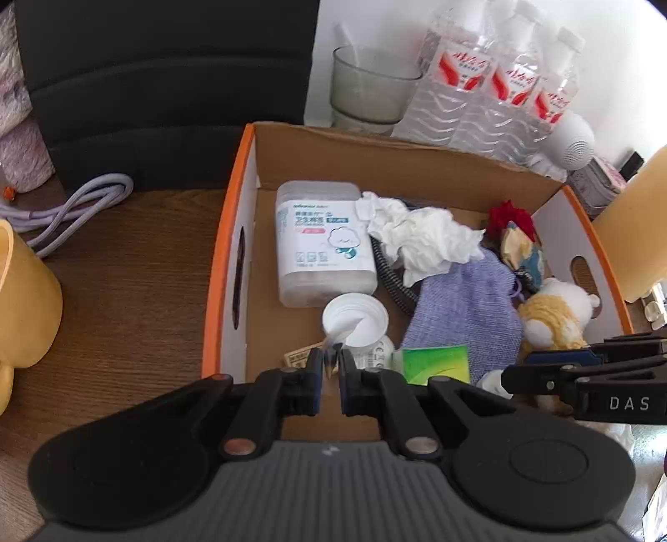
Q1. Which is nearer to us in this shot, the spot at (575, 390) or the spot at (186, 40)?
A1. spot at (575, 390)

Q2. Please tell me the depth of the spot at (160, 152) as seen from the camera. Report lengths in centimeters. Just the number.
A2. 22.5

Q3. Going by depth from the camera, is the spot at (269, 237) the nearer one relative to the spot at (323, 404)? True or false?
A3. False.

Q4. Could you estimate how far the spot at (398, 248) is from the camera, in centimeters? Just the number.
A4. 20.9

